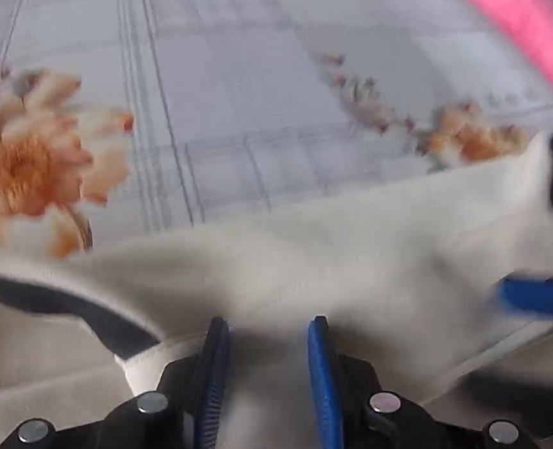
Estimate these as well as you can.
Is the point at x=137, y=441 or is the point at x=424, y=259 the farther one from the camera? Answer in a sentence.
Answer: For the point at x=137, y=441 versus the point at x=424, y=259, the deeper object is the point at x=424, y=259.
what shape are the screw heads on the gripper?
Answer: round, like little discs
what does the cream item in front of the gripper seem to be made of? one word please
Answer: fabric
whats closer to the camera the spot at x=331, y=249 or the spot at x=524, y=5
Answer in a sentence.
Answer: Between the spot at x=524, y=5 and the spot at x=331, y=249, the nearer to the camera turns out to be the spot at x=331, y=249.
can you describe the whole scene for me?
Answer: a gripper with dark and blue fingers is reaching over a cream piece of cloth with a dark band on the left. behind it is a pale grey surface with a line pattern and orange flowers, plus a bit of bright pink in the top right corner. the picture is a bit blurry.
